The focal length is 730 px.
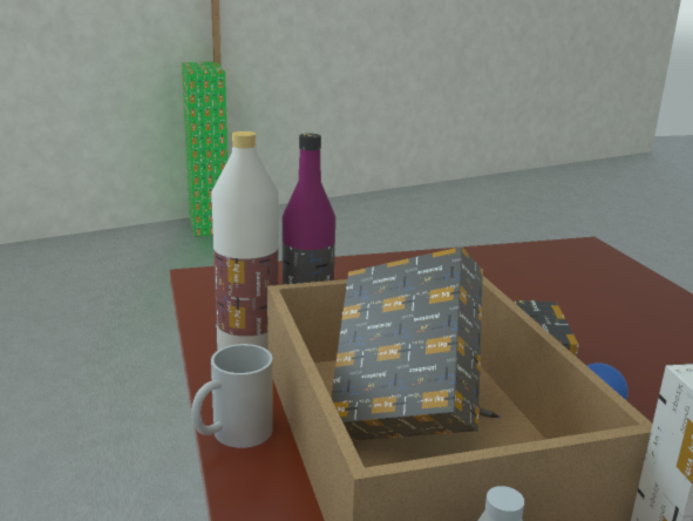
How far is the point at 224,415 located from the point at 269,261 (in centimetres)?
23.3

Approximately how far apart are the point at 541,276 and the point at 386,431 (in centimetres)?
63.2

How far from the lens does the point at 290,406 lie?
86.5 centimetres

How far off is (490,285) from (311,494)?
38.5 cm

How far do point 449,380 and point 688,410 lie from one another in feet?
0.738

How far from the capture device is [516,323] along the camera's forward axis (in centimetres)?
91.1

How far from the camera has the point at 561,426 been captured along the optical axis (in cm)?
82.9

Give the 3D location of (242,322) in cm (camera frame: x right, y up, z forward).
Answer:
(-14.2, -8.4, 98.8)

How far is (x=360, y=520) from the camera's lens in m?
0.624

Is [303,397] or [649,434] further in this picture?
[303,397]

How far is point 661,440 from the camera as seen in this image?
0.658 m

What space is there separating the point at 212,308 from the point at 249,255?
0.244 m

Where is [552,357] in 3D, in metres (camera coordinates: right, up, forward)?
(0.236, -0.111, 0.835)

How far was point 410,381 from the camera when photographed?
30.50 inches

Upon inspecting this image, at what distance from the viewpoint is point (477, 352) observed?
80.7cm

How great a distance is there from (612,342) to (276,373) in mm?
519

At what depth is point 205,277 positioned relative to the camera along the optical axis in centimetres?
127.6

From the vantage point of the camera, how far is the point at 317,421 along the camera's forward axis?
0.728m

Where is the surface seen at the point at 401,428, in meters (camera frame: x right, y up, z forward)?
(0.060, -0.183, 0.792)
